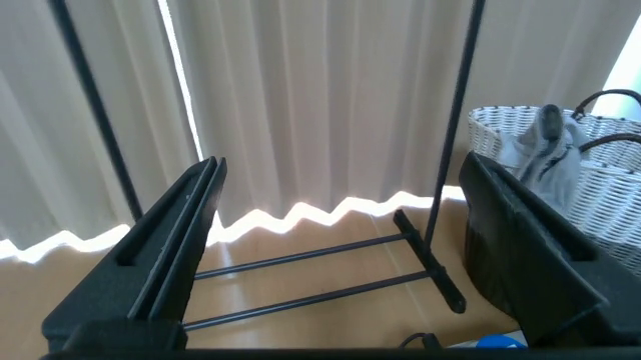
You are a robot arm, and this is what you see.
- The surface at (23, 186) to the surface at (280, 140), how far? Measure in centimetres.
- 77.3 cm.
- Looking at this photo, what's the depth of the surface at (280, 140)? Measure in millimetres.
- 1018 mm.
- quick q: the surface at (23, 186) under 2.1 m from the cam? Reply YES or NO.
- YES.
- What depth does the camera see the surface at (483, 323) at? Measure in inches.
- 32.9 in.
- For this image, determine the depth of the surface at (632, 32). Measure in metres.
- 1.013 m.
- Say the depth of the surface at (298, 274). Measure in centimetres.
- 99.4 cm.
